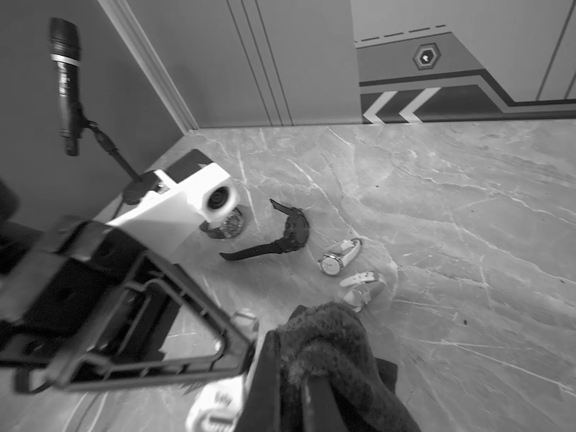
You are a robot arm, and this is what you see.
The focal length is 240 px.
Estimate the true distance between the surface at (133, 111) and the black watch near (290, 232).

About 67.5 cm

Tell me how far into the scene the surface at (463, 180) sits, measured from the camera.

About 36.7 cm

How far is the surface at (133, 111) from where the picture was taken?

About 74.0 cm

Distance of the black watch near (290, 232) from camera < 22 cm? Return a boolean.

False

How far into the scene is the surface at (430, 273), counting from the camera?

About 29.6 cm

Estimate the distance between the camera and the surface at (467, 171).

About 37.7 cm

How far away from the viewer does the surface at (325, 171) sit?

About 48.9 cm

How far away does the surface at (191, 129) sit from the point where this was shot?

About 88.0 cm

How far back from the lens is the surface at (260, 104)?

About 69.6 cm

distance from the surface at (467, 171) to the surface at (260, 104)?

About 54.2 cm

